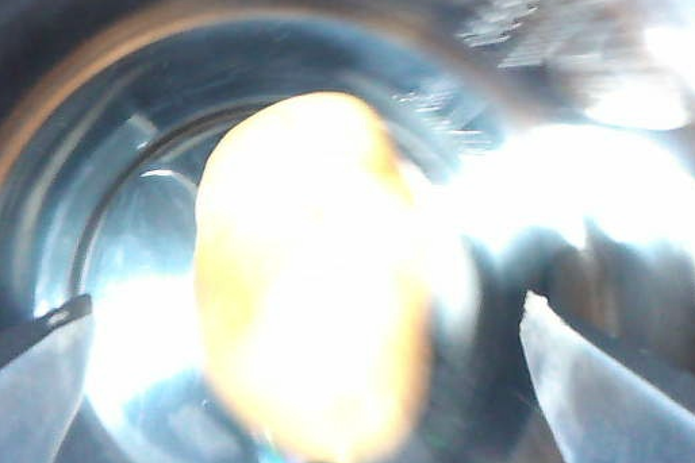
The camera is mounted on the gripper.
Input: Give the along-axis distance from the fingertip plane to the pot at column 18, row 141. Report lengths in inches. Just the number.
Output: 2.2
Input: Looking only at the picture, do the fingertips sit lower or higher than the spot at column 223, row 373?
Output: higher
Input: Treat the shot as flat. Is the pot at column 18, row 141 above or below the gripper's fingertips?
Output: above
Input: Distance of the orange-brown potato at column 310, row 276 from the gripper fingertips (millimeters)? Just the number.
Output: 7
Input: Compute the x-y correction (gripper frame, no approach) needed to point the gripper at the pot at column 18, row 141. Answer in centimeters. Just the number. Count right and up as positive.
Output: -8.6, 2.2
